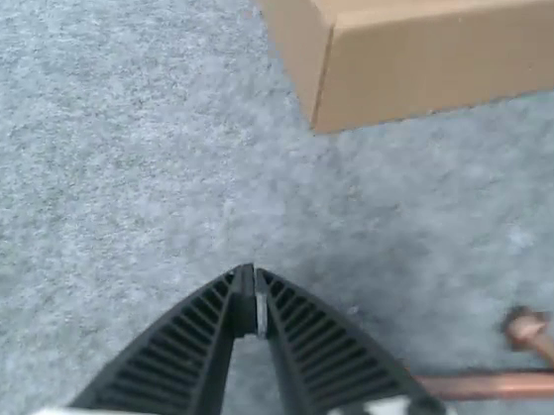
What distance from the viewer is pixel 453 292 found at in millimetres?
196

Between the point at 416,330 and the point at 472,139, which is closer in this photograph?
the point at 416,330

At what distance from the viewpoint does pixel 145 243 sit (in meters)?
0.20

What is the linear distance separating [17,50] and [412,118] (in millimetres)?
220

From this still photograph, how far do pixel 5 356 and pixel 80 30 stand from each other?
0.18m

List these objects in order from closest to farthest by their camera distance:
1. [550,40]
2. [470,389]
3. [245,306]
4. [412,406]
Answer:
[412,406], [245,306], [470,389], [550,40]

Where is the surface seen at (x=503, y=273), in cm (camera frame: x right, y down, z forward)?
(10.2, 3.0, 20.2)

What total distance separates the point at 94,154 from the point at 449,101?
0.18 metres

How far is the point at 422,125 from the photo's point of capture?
0.24 meters

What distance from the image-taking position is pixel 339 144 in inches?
9.08

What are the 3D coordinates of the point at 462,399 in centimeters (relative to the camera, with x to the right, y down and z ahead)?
(7.1, 7.4, 17.2)

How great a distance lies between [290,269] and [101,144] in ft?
0.36

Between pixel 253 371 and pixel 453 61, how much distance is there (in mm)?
165

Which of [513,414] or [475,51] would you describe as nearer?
[513,414]

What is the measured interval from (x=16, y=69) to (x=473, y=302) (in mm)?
255

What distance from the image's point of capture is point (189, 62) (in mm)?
251

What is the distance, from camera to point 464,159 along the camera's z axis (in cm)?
23.1

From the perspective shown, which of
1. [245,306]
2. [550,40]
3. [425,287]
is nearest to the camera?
[245,306]

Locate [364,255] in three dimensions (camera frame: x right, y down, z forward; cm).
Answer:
(3.9, 2.1, 20.1)

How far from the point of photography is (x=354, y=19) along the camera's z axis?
0.18 meters

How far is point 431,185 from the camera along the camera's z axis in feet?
0.73

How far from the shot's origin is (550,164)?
233mm
